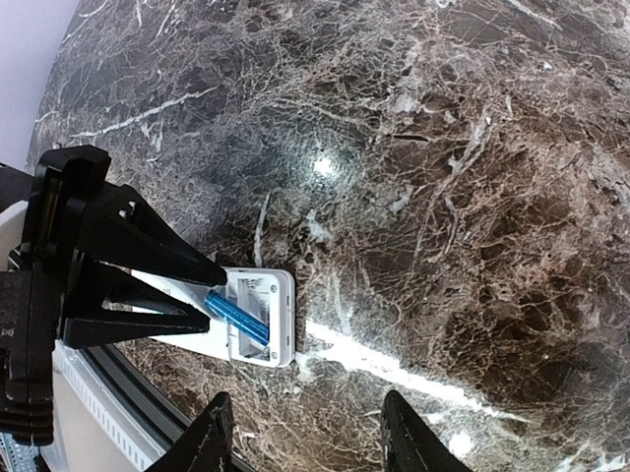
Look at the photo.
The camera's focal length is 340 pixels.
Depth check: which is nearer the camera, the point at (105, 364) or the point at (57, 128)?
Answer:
point at (105, 364)
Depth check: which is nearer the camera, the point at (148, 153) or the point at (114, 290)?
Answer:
point at (114, 290)
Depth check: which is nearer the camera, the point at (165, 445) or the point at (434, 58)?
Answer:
point at (434, 58)
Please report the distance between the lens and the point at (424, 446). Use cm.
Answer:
6.2
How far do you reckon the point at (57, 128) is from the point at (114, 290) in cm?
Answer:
39.5
